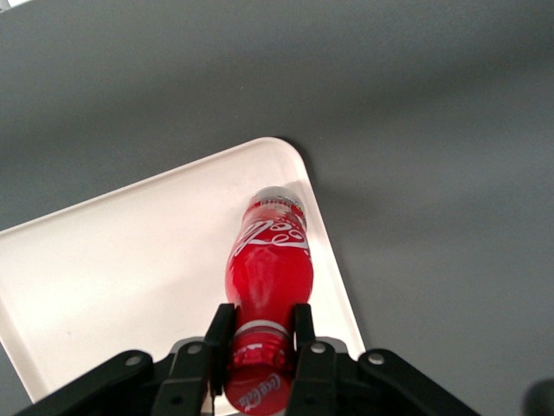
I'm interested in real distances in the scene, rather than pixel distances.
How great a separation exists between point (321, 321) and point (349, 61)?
0.809 feet

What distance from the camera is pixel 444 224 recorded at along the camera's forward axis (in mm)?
313

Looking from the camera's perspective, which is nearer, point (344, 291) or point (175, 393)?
point (175, 393)

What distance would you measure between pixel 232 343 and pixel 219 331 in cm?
1.1

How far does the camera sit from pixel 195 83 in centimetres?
30.1

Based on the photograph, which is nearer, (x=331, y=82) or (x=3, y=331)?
(x=331, y=82)

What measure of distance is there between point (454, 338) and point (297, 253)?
250 mm

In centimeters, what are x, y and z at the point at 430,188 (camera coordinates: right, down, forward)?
(13.8, -1.8, 30.7)

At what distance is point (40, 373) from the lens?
37.0 centimetres

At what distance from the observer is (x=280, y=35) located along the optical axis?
0.289 meters

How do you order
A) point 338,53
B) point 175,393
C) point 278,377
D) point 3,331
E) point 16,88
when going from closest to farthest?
point 175,393 → point 278,377 → point 338,53 → point 16,88 → point 3,331

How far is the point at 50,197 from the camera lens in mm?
331

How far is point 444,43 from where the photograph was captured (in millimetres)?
282

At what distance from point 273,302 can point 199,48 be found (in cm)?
24.3

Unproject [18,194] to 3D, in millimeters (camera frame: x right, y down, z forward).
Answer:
(-264, -14, 333)

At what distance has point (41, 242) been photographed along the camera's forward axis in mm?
340

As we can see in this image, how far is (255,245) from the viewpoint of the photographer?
18.3 cm

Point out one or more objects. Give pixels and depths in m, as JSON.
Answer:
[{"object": "coke bottle", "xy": [269, 264], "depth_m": 0.170}, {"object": "cream tray", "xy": [113, 269], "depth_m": 0.341}]
